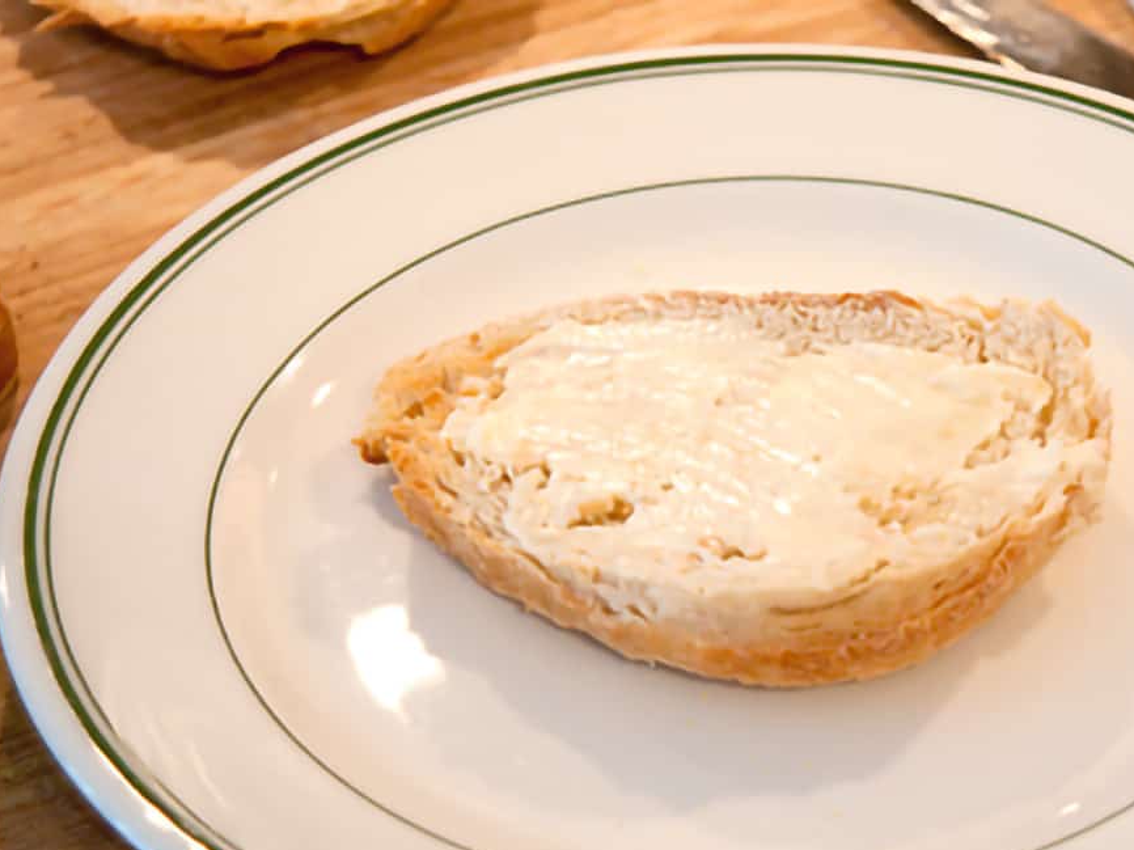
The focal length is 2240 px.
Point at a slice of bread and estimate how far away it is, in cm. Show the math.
Location: (752, 469)
Edges: (362, 456), (1104, 469)
Span in pixels = √((1104 - 362)² + (469 - 456)²) = 742 px
Physical span ≈ 11.3 cm
Distance = focal length · physical span / span in pixels = 2240 · 11.3 / 742 = 34.1 cm
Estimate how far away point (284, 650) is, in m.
0.337
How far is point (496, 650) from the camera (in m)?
0.340
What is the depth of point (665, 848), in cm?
31.5
